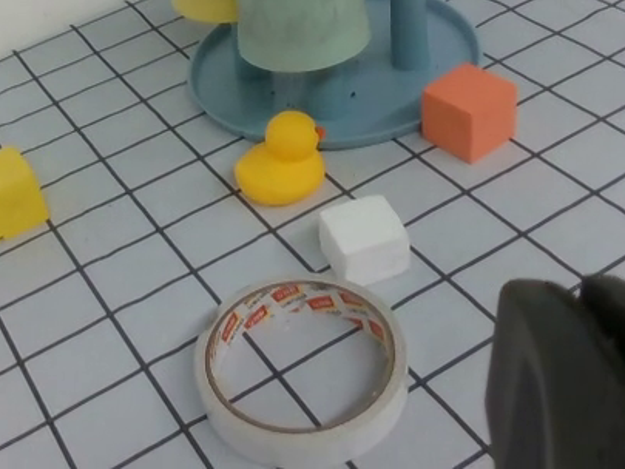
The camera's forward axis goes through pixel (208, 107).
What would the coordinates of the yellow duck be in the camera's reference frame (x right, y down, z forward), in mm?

(38, 34, 502)

